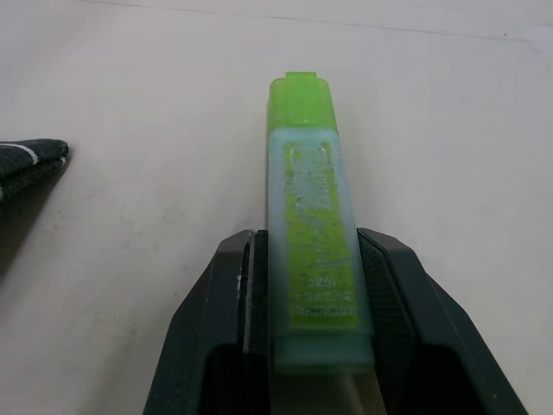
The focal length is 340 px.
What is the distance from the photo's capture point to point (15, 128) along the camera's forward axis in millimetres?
136

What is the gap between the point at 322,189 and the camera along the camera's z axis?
9.3cm

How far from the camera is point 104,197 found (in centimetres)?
11.7

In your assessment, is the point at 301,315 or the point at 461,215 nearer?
the point at 301,315

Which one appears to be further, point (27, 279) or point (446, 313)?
point (27, 279)

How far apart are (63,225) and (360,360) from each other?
9.8 centimetres

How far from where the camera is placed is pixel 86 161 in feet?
0.416

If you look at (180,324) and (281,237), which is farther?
(281,237)

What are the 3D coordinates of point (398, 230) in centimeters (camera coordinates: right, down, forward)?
(4.2, 0.7, 11.2)

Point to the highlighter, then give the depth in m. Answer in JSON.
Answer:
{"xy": [313, 251], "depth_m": 0.081}

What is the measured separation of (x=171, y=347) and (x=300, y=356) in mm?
26

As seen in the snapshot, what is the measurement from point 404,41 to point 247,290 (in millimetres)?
194

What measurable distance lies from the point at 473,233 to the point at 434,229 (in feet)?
0.044

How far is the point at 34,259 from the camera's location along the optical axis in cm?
10.1

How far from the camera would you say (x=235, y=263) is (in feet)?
0.234

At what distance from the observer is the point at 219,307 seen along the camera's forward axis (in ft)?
0.202

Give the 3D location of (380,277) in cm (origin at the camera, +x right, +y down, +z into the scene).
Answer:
(2.3, 1.5, 7.1)

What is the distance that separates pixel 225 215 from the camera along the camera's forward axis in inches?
4.45
